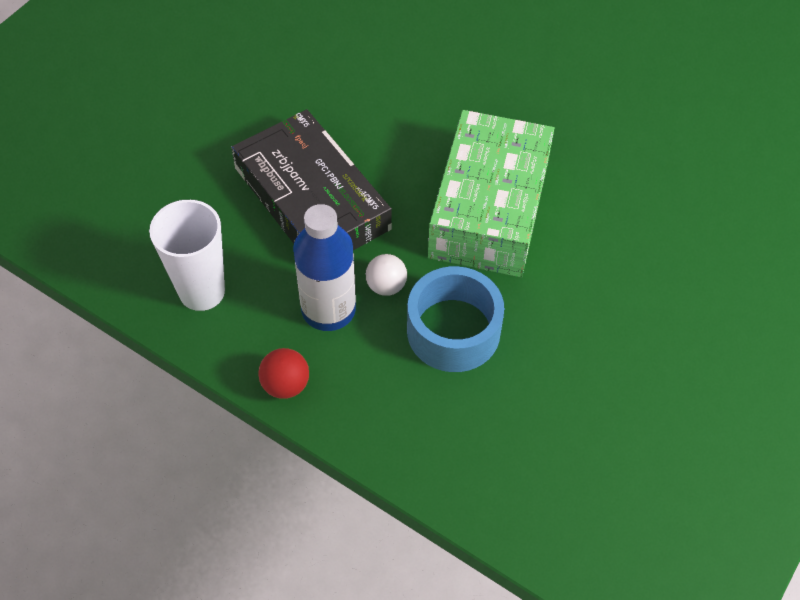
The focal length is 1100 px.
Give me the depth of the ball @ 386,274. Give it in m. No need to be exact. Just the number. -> 1.12
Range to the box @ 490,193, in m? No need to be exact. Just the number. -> 1.15
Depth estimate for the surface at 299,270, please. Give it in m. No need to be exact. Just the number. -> 1.05
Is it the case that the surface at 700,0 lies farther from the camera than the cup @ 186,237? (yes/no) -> yes
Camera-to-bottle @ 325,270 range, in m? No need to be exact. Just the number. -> 1.04
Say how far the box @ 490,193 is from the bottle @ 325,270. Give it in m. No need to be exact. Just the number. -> 0.21
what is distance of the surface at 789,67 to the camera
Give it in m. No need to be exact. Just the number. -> 1.33
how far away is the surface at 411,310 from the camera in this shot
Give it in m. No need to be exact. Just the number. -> 1.09
